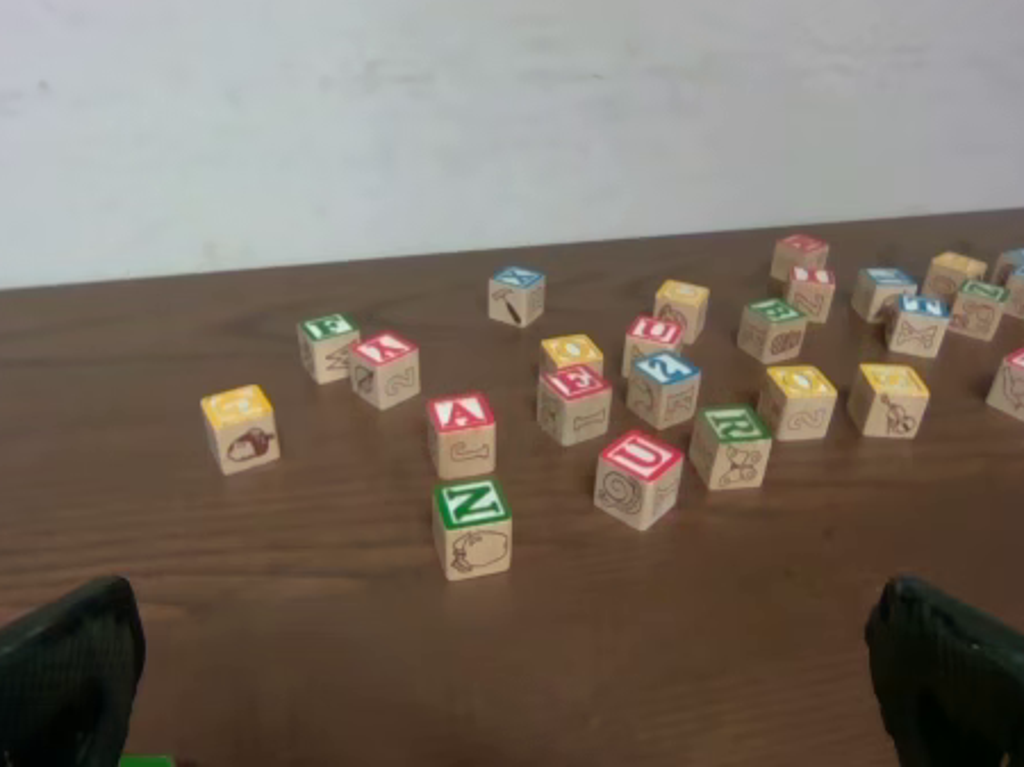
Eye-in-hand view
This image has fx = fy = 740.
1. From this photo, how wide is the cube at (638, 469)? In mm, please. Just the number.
39
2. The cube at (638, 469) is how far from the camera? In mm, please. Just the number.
336
